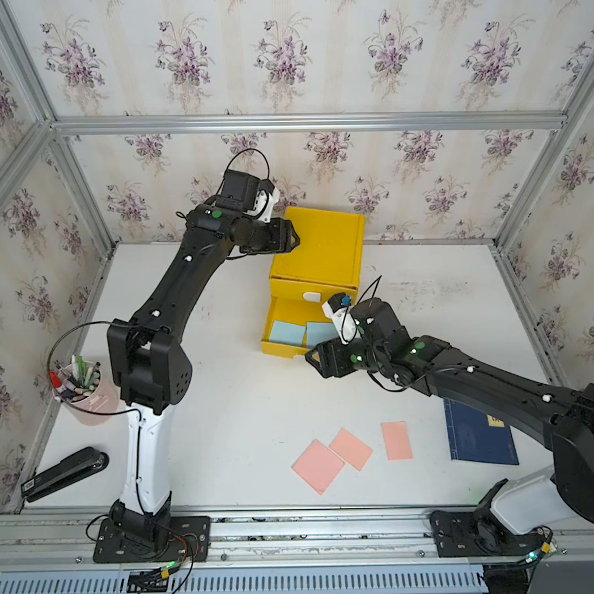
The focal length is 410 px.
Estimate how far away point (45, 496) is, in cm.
79.6
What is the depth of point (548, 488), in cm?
51.2
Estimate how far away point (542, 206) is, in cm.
110.8
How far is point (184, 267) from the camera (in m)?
0.595
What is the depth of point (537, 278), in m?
1.142
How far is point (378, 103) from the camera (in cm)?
96.9
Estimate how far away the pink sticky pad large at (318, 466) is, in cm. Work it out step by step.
Physical size ≈ 8.1 cm
Edge pixels: (303, 480), (332, 451)
Size in the image = √((332 - 303)² + (480 - 451)²) = 41 px
Depth = focal length · physical size / size in the image = 410 · 8.1 / 41 = 81.0 cm
